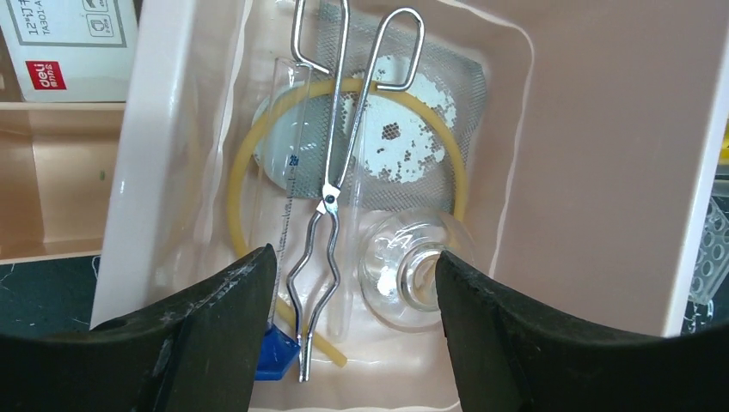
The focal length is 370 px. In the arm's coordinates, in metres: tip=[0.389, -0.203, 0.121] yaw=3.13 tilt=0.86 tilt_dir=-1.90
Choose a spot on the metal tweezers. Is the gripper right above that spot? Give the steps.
Metal tweezers: pixel (327, 208)
Spot straight below the gripper: (308, 229)
Offset right in the image ≈ 0.013 m
Offset up in the image ≈ 0.014 m
Image right, in the arm's axes = (cos(yaw), sin(yaw)) = (cos(3.13), sin(3.13)) = (-1.000, 0.012)
Image up, in the arm's axes = (-sin(yaw), cos(yaw)) = (-0.012, -1.000)
Move = offset right × image right + offset up × image up = 0.013 × (-1.000, 0.012) + 0.014 × (-0.012, -1.000) = (-0.013, -0.014) m
Goal = tip + move = (0.389, -0.203) + (-0.013, -0.014) = (0.376, -0.217) m
Distance to move = √((-0.013)² + (-0.014)²) = 0.019 m
Lined up (within 0.02 m)? 0.019 < 0.02, so yes
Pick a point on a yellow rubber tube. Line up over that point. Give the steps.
Yellow rubber tube: pixel (322, 87)
Spot straight below the gripper: (308, 229)
Offset right in the image ≈ 0.007 m
Offset up in the image ≈ 0.085 m
Image right, in the arm's axes = (cos(yaw), sin(yaw)) = (cos(3.13), sin(3.13)) = (-1.000, 0.012)
Image up, in the arm's axes = (-sin(yaw), cos(yaw)) = (-0.012, -1.000)
Move = offset right × image right + offset up × image up = 0.007 × (-1.000, 0.012) + 0.085 × (-0.012, -1.000) = (-0.008, -0.085) m
Goal = tip + move = (0.389, -0.203) + (-0.008, -0.085) = (0.381, -0.288) m
Distance to move = √((-0.008)² + (-0.085)²) = 0.085 m
Lined up before the move (within 0.02 m)? 0.085 ≥ 0.02, so no
